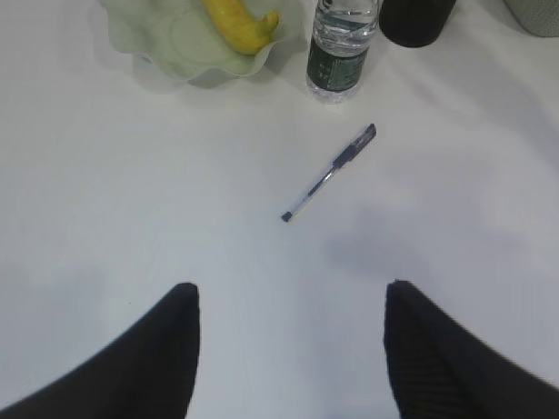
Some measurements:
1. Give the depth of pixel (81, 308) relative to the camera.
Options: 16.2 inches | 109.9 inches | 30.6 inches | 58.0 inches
16.2 inches
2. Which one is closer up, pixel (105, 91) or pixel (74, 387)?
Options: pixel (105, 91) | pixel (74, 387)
pixel (74, 387)
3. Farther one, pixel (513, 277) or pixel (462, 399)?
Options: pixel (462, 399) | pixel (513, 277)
pixel (513, 277)
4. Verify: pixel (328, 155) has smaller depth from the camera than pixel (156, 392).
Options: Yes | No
No
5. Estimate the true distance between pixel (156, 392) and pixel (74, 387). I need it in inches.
0.7 inches.
